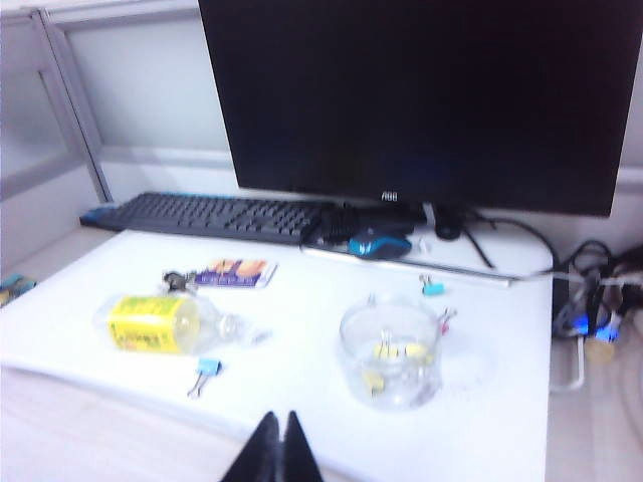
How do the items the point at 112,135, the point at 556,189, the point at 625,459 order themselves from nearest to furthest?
the point at 625,459 < the point at 556,189 < the point at 112,135

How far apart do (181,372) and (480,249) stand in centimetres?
43.6

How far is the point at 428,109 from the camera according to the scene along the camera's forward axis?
573mm

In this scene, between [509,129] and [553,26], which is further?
[509,129]

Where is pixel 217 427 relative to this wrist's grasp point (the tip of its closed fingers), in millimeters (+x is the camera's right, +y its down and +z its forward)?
(-107, 162, 390)

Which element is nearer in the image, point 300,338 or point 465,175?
point 300,338

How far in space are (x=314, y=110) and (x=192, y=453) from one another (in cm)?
45.4

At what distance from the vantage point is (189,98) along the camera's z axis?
0.865m

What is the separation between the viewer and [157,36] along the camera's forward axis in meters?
0.826

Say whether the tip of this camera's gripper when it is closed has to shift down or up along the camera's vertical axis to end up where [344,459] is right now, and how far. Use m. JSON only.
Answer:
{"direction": "down", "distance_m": 0.156}

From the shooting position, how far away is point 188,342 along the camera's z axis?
0.529m

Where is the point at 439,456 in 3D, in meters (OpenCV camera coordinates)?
(0.096, 0.186, 0.394)

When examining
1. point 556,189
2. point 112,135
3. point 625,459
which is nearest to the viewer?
point 625,459

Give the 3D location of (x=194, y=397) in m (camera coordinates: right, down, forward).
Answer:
(-0.141, 0.167, 0.486)

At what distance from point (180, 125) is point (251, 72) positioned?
31.0 cm

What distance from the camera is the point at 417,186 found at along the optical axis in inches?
24.86

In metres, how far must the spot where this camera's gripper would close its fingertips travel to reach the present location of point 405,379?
0.348

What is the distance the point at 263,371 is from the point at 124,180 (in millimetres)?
706

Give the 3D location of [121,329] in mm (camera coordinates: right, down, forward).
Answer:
(-239, 105, 533)

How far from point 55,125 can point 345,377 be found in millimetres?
841

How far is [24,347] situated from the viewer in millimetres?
588

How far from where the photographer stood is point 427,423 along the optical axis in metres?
0.424

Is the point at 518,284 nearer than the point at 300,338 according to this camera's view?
No

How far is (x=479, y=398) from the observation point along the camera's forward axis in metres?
0.442

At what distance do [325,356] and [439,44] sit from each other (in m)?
0.382

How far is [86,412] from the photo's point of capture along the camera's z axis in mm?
562

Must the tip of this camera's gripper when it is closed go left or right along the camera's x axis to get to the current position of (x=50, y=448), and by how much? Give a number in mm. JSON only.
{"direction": "left", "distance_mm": 305}
